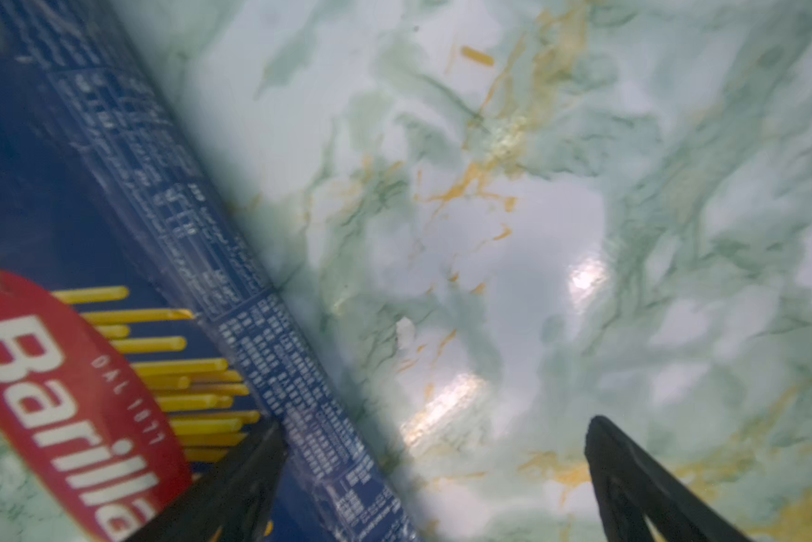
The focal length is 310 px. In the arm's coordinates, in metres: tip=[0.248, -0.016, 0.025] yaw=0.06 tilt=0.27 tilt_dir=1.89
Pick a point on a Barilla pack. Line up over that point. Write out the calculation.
Barilla pack: pixel (133, 342)
Where the gripper would land: (429, 404)
Error right in the image ≈ -0.068 m
Error up in the image ≈ 0.036 m
Image right, in the arm's axes = (cos(yaw), sin(yaw)) = (cos(0.06), sin(0.06)) = (0.998, 0.060)
Image up, in the arm's axes = (-sin(yaw), cos(yaw)) = (-0.060, 0.998)
Move = error right × image right + error up × image up = -0.068 × (0.998, 0.060) + 0.036 × (-0.060, 0.998) = (-0.070, 0.032) m
Goal = tip + move = (0.248, -0.016) + (-0.070, 0.032) = (0.178, 0.016) m
Distance to move = √((-0.070)² + 0.032²) = 0.077 m
Lined up already (within 0.02 m)? 0.077 ≥ 0.02, so no
